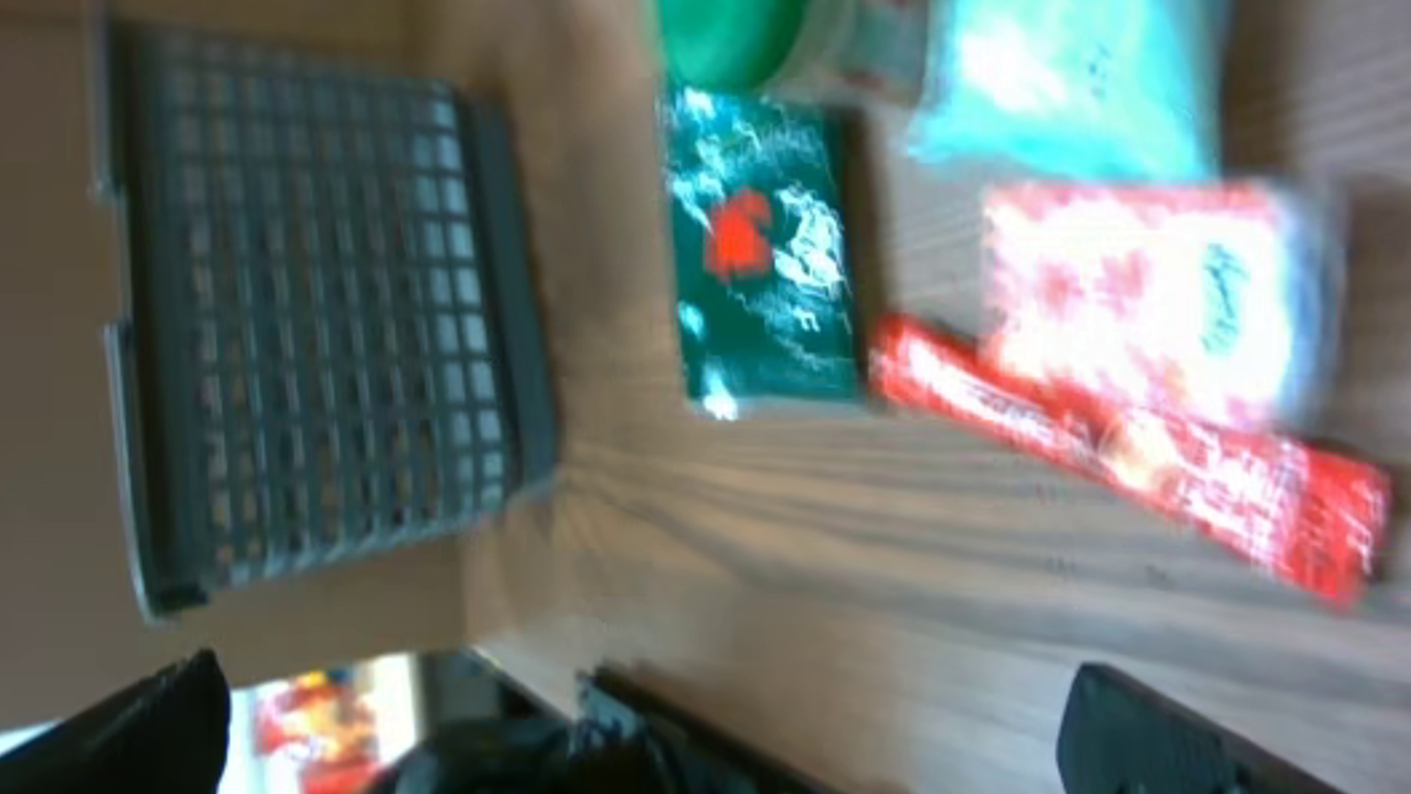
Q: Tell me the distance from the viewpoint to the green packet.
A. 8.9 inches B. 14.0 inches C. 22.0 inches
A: B
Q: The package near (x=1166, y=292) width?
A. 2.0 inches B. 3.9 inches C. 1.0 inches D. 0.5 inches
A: A
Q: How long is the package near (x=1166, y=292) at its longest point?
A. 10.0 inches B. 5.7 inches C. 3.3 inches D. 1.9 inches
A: C
